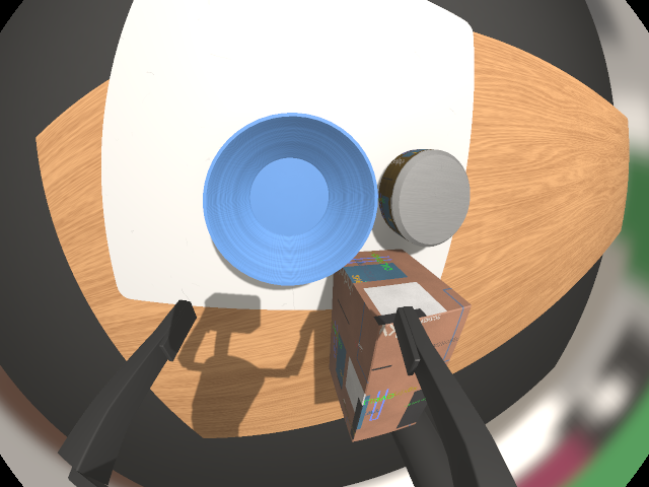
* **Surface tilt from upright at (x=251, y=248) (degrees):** 43
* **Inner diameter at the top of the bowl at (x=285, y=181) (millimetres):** 117
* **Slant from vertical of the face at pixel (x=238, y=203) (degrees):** 44
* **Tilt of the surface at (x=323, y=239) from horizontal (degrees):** 46
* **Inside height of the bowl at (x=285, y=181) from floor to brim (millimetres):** 30
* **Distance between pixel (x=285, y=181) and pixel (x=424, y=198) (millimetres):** 111
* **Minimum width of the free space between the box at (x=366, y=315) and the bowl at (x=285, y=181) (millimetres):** 5
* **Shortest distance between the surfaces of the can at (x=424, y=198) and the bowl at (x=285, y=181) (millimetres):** 17
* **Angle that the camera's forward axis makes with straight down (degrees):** 23
